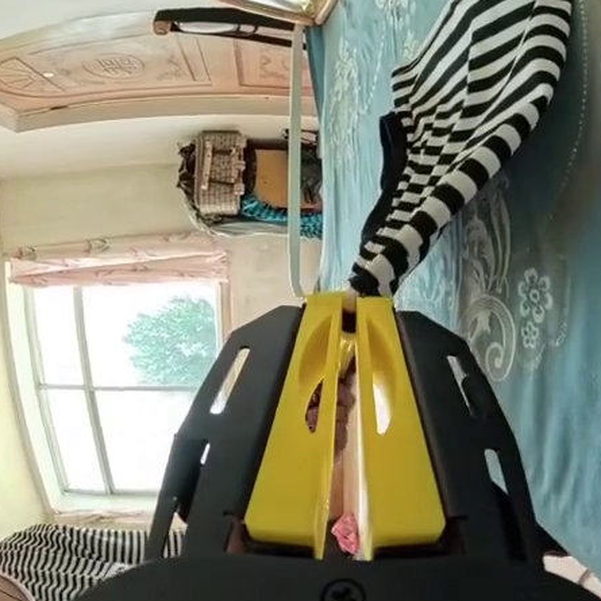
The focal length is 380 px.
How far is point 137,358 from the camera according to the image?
10.155 feet

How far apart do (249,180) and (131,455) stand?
2788mm

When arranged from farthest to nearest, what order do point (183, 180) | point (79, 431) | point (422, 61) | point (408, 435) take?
point (79, 431)
point (183, 180)
point (422, 61)
point (408, 435)

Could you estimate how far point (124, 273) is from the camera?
2.68 m

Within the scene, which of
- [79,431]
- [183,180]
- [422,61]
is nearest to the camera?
[422,61]

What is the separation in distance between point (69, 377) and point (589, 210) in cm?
382.8

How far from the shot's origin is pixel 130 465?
3.30 meters

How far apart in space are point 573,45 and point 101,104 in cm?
211.9

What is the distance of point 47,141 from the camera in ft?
6.32

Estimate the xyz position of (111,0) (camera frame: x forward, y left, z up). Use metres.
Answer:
(0.790, 0.549, 0.820)

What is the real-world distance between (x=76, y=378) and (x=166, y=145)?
7.413ft

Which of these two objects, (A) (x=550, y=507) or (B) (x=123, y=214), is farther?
(B) (x=123, y=214)

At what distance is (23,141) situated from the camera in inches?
73.12

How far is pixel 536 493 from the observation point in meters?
0.18

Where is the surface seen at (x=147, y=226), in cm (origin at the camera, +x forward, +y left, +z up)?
(271.9, 115.6, 55.4)

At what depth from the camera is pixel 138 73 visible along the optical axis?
1400 millimetres

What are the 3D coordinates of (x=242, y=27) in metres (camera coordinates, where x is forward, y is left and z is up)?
(0.969, 0.195, 0.816)

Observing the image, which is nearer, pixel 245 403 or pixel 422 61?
pixel 245 403

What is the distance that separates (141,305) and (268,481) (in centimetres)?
321.1

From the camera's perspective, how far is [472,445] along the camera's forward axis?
2.70 inches

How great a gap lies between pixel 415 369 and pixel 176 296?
10.056 ft

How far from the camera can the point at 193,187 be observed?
2.09 metres

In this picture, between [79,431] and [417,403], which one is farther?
[79,431]
